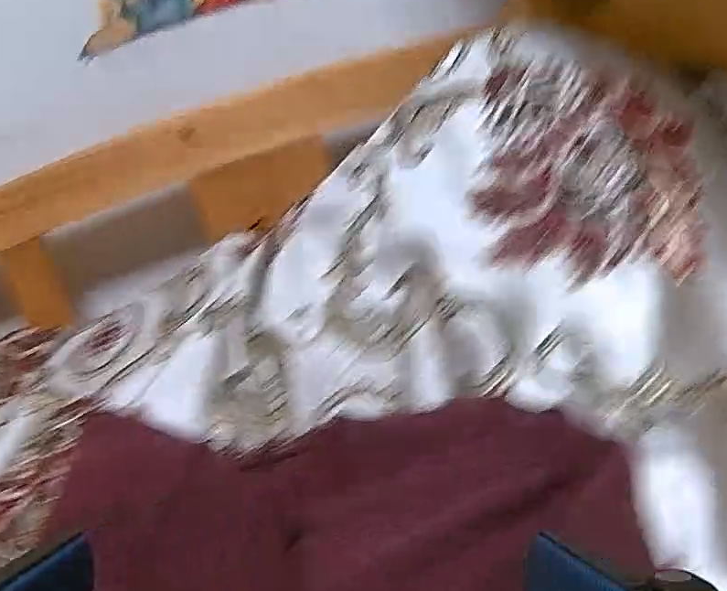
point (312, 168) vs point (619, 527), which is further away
point (312, 168)
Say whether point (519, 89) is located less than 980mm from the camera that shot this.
yep
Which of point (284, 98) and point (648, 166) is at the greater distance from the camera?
point (284, 98)
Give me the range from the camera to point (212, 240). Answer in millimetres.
around 595mm
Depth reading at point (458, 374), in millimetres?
around 329mm
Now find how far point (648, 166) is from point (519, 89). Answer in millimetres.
around 107mm
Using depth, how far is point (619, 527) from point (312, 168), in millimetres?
around 458mm
